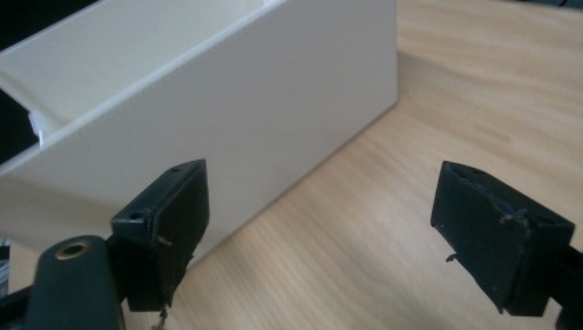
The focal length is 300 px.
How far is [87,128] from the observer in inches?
5.48

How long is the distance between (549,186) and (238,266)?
0.23 meters

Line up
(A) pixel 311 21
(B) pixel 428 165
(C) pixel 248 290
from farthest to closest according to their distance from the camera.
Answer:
1. (B) pixel 428 165
2. (C) pixel 248 290
3. (A) pixel 311 21

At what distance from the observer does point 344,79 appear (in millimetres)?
229

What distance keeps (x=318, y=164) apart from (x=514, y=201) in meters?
0.20

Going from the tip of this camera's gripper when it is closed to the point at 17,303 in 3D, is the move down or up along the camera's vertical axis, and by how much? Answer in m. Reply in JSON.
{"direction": "down", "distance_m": 0.019}

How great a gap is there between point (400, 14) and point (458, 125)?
0.694 feet

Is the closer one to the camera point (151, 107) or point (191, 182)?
point (191, 182)

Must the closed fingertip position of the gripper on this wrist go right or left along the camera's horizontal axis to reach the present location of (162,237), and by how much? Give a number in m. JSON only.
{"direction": "left", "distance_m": 0.039}

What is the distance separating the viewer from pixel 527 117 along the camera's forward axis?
0.24 metres

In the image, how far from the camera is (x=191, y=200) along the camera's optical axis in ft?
0.28

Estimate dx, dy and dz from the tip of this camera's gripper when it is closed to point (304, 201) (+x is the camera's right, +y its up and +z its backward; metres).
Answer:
(0.002, -0.024, -0.136)

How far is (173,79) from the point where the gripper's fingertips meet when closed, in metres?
0.09

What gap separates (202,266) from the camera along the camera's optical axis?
0.24 metres

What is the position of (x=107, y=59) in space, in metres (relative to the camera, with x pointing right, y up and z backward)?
(-0.190, 0.109, -0.308)

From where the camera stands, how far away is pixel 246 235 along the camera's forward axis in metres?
0.24

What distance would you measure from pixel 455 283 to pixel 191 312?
179mm

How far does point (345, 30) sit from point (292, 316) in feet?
0.64

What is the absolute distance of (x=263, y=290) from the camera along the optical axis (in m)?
0.21

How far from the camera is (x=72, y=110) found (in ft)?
1.02

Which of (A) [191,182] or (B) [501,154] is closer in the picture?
(A) [191,182]

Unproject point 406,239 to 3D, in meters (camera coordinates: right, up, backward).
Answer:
(0.080, -0.052, -0.207)

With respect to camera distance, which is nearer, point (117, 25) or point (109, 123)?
point (109, 123)

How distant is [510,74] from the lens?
0.28m

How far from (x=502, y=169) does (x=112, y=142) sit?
25.7cm

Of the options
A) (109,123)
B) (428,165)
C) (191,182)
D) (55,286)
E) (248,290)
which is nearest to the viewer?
(55,286)

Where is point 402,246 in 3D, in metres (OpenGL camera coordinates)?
(0.076, -0.057, -0.205)
